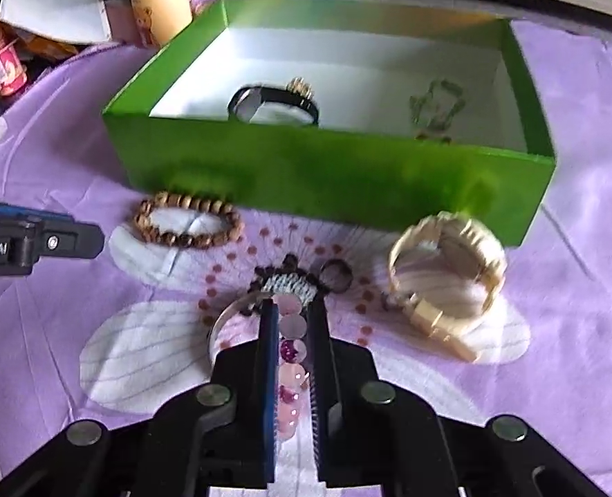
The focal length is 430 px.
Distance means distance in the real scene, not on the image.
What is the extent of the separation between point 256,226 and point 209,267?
0.041 m

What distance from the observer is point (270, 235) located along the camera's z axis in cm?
26.8

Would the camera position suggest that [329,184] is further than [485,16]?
No

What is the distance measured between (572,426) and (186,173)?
276mm

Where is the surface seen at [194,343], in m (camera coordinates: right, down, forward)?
(-0.061, 0.053, 0.225)

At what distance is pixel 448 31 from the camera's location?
0.332 m

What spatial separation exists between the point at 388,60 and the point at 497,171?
8.65 inches

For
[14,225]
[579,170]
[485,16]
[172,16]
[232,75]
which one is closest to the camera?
[14,225]

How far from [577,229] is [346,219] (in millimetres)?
164

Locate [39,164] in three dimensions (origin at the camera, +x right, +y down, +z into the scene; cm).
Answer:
(-24.4, -7.1, 33.0)

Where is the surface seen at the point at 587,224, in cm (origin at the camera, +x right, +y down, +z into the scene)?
(20.0, -1.1, 25.4)

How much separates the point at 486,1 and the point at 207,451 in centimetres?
201.9

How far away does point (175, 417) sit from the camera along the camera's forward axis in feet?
0.225

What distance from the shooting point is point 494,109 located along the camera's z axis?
333 millimetres

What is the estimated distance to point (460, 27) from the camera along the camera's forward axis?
1.066 feet

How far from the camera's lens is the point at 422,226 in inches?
8.91

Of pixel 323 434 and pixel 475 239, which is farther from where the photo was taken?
pixel 475 239

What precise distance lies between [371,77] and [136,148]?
228 mm

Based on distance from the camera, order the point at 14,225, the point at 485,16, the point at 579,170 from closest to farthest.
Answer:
the point at 14,225, the point at 579,170, the point at 485,16

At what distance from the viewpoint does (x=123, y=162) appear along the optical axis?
0.902ft

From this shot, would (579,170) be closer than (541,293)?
No

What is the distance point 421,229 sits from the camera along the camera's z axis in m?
0.228

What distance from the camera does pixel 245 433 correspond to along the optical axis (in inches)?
2.81
